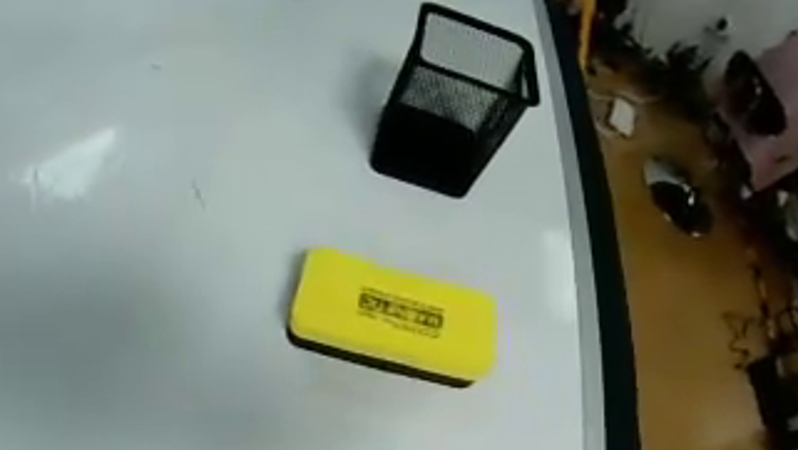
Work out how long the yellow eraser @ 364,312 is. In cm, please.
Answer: 10.7
